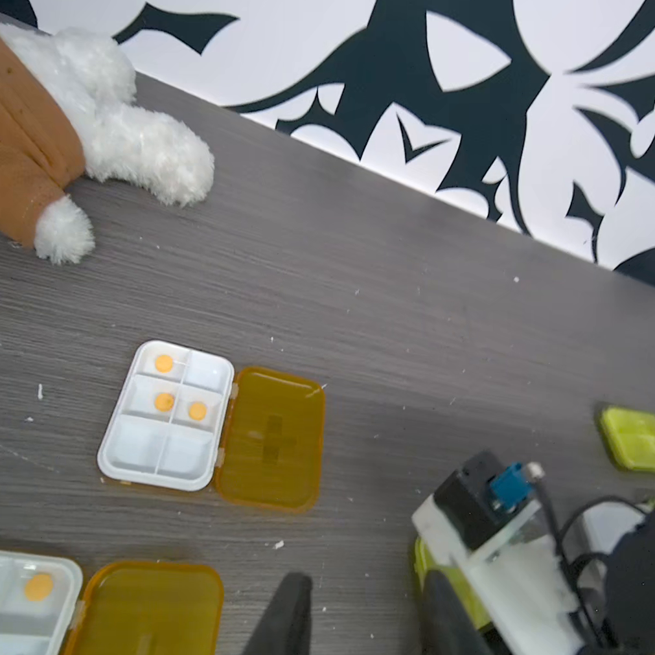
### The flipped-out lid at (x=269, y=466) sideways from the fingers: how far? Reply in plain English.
It's 2.4 inches left.

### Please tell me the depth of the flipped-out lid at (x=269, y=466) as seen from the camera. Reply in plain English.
The flipped-out lid at (x=269, y=466) sits about 12.2 inches away.

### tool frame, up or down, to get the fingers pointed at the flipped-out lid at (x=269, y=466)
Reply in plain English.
To aim directly at the flipped-out lid at (x=269, y=466), the end effector must shift, in its own frame, down.

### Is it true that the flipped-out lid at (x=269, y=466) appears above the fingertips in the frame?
Yes.

